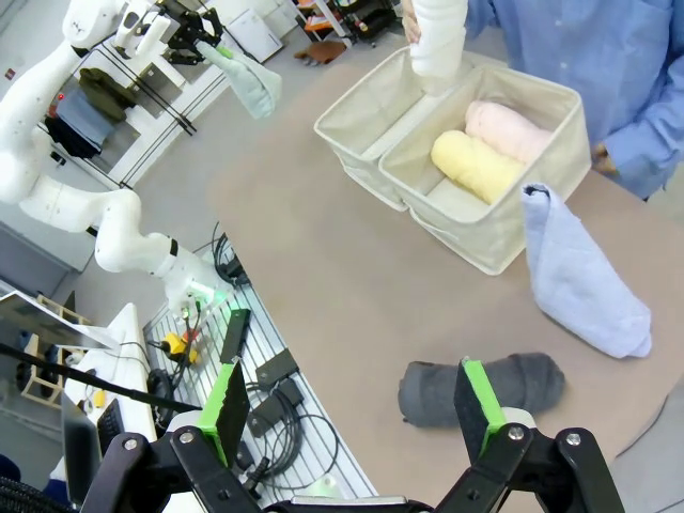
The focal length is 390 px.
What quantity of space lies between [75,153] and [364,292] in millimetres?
4124

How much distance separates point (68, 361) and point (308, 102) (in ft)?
9.066

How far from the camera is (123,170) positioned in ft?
12.497

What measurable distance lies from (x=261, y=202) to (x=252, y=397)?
0.477 metres

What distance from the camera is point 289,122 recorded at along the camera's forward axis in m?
1.088

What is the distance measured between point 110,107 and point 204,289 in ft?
11.196

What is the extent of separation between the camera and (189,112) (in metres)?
3.866

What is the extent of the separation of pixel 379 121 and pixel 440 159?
235 millimetres

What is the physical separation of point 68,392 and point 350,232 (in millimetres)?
1366

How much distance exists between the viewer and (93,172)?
11.745 feet

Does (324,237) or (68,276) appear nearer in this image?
(324,237)

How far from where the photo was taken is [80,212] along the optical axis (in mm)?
787

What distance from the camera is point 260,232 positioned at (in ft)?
2.961

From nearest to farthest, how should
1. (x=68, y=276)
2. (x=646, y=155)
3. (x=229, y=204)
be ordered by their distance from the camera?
(x=646, y=155) → (x=229, y=204) → (x=68, y=276)

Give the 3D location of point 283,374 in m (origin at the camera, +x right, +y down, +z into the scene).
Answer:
(-0.131, 0.244, 0.834)

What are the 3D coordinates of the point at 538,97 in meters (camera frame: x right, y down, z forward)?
(0.317, -0.271, 0.534)

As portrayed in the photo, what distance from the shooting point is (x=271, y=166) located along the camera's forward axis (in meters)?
1.016

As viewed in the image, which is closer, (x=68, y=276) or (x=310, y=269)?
(x=310, y=269)

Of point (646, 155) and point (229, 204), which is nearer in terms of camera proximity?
point (646, 155)

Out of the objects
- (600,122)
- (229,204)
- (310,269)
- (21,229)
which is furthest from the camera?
(21,229)

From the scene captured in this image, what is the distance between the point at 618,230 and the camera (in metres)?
0.479

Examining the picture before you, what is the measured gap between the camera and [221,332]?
102.4 centimetres

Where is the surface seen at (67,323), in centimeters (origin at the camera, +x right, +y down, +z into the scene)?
(-74.4, 15.8, 85.8)
